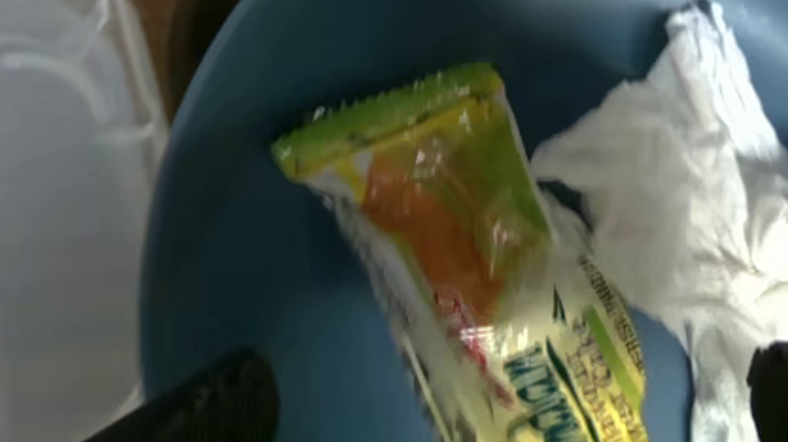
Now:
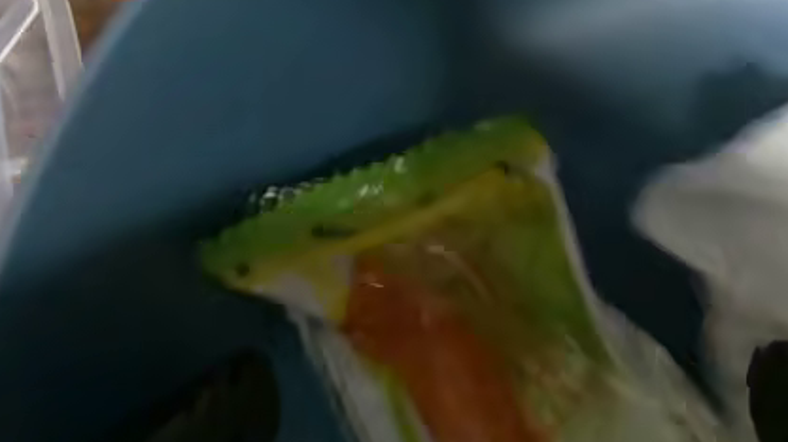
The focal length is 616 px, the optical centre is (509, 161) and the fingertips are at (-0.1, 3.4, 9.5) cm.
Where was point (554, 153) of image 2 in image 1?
[505, 88]
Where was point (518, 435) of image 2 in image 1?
[484, 281]
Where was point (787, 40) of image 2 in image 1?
[612, 36]
